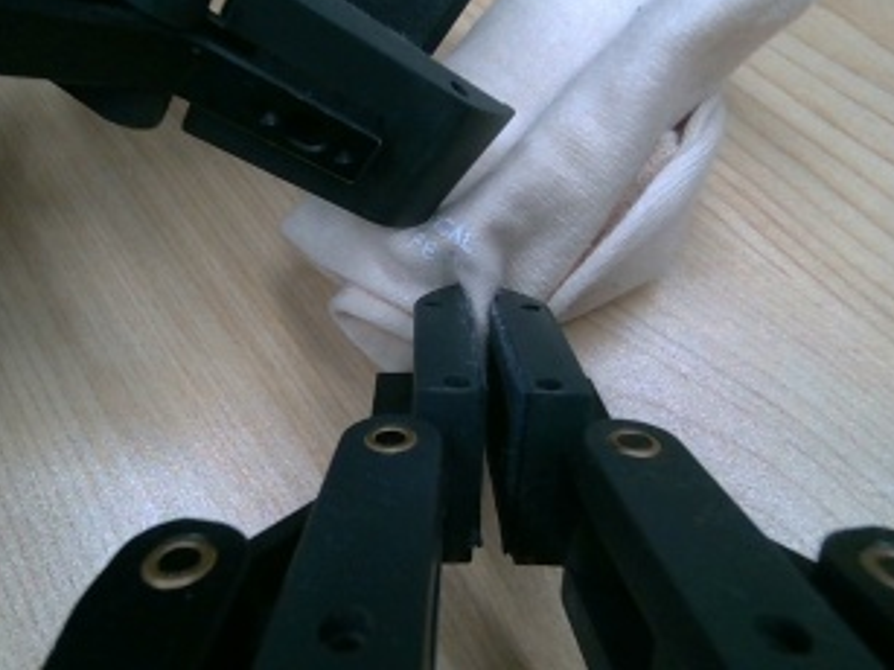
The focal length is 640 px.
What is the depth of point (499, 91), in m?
0.10
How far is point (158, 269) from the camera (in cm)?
13.0
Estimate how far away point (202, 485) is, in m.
0.11
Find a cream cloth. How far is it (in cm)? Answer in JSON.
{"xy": [607, 50], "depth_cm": 9.1}
